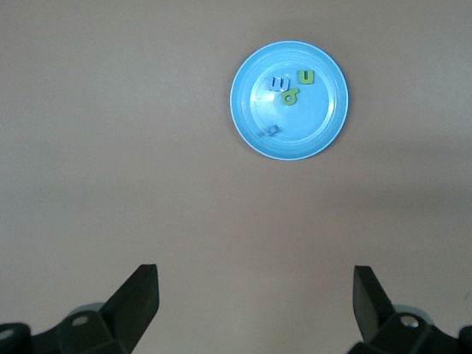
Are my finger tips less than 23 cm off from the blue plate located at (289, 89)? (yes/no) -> No.
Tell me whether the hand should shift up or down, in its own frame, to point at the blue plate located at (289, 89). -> Up.
